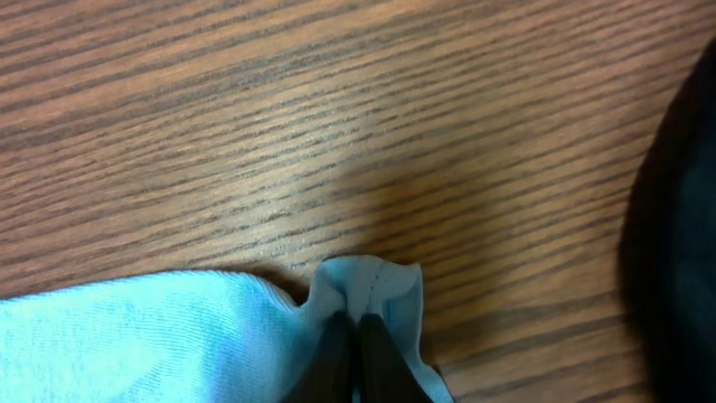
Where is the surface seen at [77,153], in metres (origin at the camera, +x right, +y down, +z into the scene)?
(-0.077, -0.013, 0.100)

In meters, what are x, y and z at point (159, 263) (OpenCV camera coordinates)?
(-0.054, 0.018, 0.100)

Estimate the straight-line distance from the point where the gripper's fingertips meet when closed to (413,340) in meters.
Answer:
0.02

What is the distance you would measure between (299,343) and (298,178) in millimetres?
44

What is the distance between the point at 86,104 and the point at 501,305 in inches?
5.00

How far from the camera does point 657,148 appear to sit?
3.90 inches

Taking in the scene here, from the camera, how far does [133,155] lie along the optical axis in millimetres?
100

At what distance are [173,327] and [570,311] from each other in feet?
0.35

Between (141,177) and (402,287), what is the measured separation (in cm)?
7.8

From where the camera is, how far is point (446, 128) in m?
0.10

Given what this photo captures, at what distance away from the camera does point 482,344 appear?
0.326 feet

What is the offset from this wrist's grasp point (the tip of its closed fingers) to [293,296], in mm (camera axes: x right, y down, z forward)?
(-17, -9, 4)

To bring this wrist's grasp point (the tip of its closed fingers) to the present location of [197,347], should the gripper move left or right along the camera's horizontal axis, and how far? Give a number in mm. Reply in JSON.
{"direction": "left", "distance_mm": 42}

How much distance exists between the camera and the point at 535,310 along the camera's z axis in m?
0.10

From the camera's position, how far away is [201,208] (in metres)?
0.10

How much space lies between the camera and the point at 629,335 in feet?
0.33

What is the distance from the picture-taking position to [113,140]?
99mm

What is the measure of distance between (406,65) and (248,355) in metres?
0.09

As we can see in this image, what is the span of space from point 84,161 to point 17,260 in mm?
33

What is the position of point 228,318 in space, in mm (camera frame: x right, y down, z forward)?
(-34, 32, 96)

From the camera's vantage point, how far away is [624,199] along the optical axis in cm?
9.9
